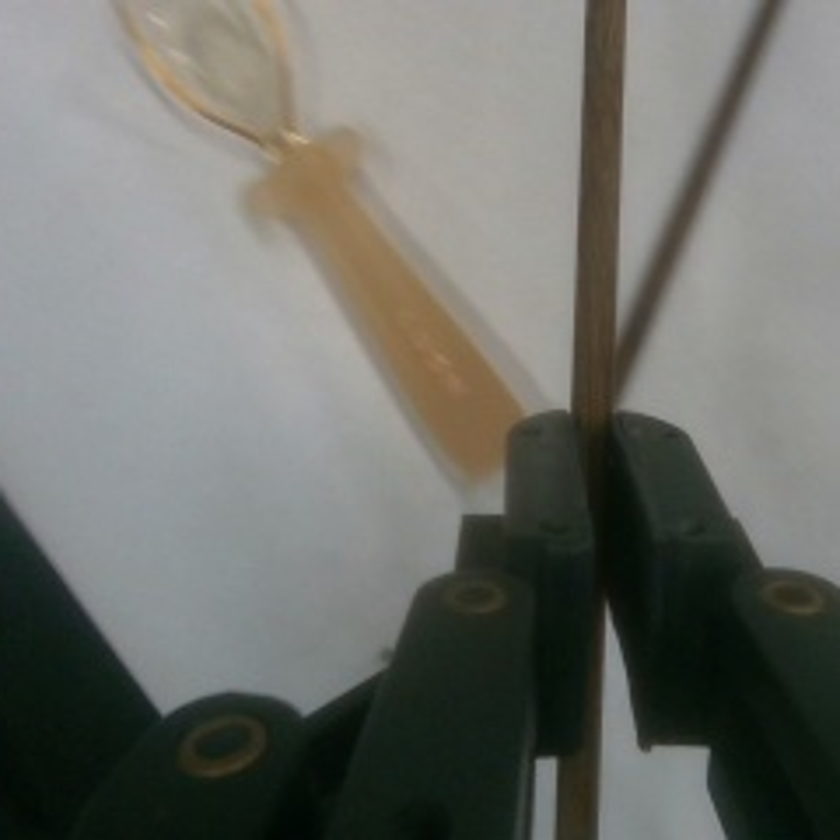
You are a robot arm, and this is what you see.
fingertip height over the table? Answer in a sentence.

To bring its tips level with the table, the hand must descend 5.3 centimeters.

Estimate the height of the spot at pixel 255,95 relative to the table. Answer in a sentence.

Relative to the table, the height of the spot at pixel 255,95 is 0.0 centimeters.

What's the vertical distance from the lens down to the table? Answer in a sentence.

The lens's height over the table is 16.5 centimeters.

